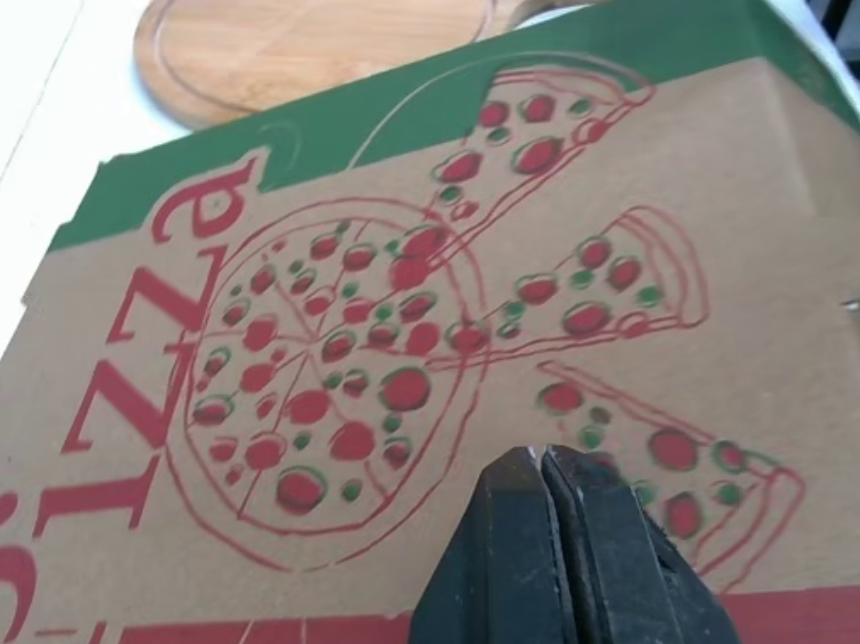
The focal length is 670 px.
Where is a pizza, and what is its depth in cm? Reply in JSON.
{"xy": [723, 498], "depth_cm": 9.7}
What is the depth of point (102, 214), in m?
0.198
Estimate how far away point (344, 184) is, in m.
0.169
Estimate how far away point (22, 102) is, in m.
0.338
